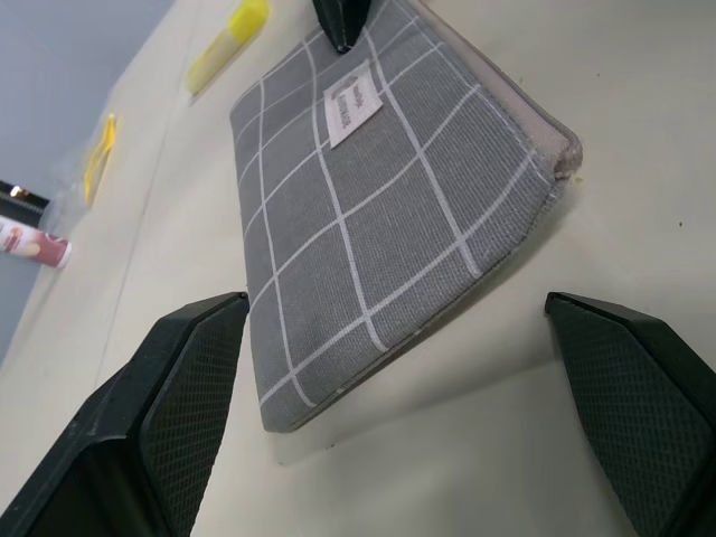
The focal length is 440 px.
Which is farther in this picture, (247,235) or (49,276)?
(49,276)

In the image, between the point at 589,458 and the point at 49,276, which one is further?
the point at 49,276

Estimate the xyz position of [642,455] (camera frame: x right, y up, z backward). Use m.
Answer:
(0.045, -0.029, -0.069)

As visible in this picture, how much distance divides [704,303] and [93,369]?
376 millimetres

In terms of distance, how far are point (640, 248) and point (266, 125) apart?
188 millimetres

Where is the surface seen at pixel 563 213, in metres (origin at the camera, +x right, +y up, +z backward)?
(0.053, 0.016, -0.112)

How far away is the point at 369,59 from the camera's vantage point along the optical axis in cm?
18.6

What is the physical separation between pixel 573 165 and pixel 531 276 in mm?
29

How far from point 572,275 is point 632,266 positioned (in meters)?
0.01

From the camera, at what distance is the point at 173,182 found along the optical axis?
14.41 inches

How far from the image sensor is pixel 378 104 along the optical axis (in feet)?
0.54

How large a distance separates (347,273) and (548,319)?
0.201 ft

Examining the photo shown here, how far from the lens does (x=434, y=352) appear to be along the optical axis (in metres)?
0.12

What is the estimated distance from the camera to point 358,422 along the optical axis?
0.13 m

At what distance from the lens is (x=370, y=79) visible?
6.93 inches

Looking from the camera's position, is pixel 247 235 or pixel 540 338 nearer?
pixel 540 338

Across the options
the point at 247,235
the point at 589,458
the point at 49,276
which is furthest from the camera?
the point at 49,276

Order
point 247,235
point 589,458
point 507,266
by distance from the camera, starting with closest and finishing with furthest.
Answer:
point 589,458
point 507,266
point 247,235

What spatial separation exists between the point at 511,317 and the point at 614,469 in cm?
4.3

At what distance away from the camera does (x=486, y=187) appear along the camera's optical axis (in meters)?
0.11

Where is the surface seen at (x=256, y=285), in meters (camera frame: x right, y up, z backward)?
(-0.041, -0.005, -0.175)

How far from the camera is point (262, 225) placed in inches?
7.40

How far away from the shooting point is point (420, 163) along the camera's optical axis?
0.14 meters
